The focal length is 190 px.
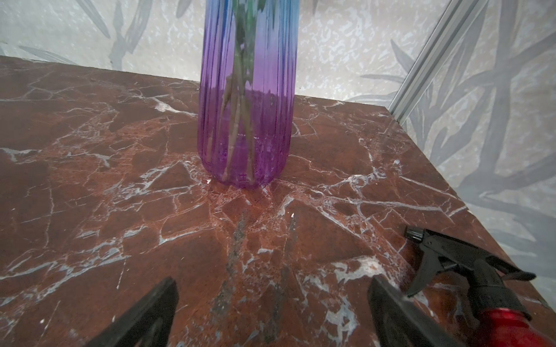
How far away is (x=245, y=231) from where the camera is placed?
19.3 centimetres

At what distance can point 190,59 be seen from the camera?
0.387m

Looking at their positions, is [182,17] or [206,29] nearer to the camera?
[206,29]

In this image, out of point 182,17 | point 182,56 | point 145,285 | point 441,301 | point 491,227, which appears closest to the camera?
point 145,285

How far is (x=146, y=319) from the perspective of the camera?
7.2cm

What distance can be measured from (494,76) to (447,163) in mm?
134

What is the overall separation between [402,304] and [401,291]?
0.138m

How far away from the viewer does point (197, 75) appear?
0.406 metres

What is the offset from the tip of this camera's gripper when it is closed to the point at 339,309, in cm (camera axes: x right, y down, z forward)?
(5.8, 5.3, 6.6)

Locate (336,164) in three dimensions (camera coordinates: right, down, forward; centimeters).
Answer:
(9.4, -1.4, 28.1)

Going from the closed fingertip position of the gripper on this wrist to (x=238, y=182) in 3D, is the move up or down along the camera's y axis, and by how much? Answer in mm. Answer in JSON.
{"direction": "up", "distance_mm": 42}

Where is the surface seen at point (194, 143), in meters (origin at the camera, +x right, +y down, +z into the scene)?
(-0.104, -0.040, 0.265)

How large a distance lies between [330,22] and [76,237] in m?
0.453

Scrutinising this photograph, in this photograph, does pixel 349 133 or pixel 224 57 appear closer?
pixel 224 57

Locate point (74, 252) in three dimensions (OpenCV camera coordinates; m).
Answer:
(-0.159, 0.059, 0.159)

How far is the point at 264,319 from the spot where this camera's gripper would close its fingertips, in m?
0.075

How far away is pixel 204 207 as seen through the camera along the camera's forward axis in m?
0.204

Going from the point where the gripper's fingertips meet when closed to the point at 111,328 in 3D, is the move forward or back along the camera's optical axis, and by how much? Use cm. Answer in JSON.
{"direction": "back", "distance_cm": 3.0}

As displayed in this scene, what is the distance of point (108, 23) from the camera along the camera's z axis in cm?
34.6

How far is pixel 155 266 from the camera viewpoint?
16.1 cm

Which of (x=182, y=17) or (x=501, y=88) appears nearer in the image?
(x=501, y=88)

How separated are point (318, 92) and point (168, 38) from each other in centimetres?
30.8

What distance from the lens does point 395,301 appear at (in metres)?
0.074

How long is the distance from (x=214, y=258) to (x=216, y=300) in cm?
3.1

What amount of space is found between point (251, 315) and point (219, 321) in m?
0.023

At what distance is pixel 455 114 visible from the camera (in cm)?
34.4

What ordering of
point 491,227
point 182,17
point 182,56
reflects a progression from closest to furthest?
point 491,227, point 182,17, point 182,56
